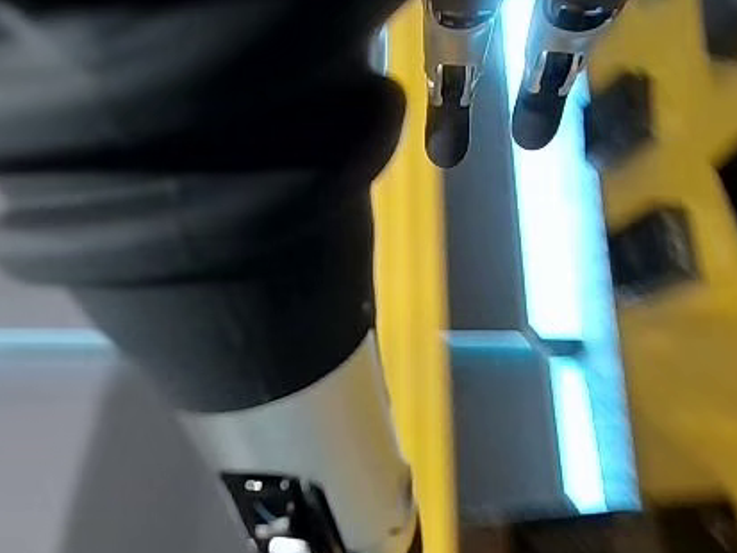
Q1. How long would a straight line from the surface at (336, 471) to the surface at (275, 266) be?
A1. 4.4 cm

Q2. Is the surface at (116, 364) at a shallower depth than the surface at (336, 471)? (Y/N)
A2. N

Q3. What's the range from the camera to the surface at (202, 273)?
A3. 6.9 cm

